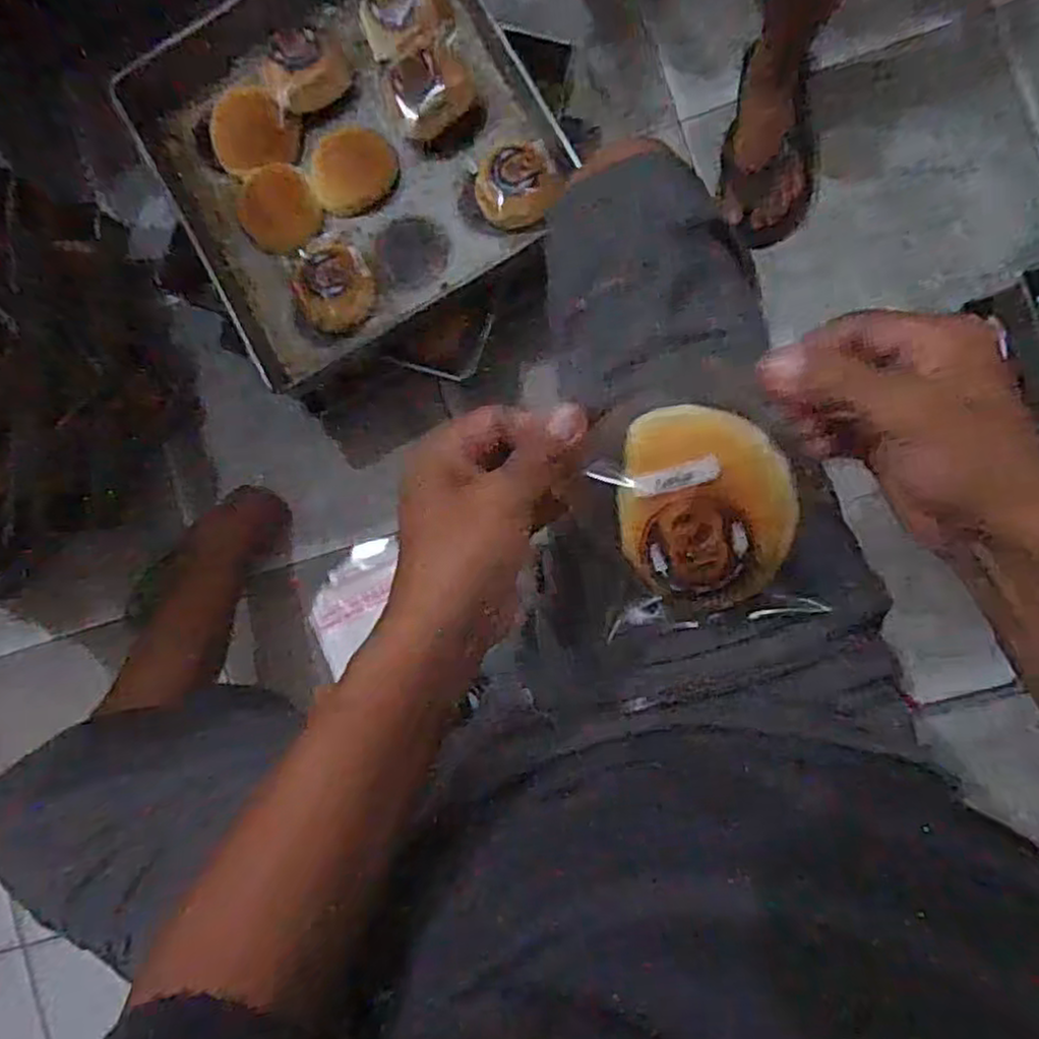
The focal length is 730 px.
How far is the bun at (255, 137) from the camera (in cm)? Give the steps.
Opposite edges: (208, 131), (302, 131)
Real size ~ 10.4 cm
Size in the image = 302 - 208 = 94 px
Depth = focal length * real size / size in the image = 730 * 10.4 / 94 = 80.8 cm
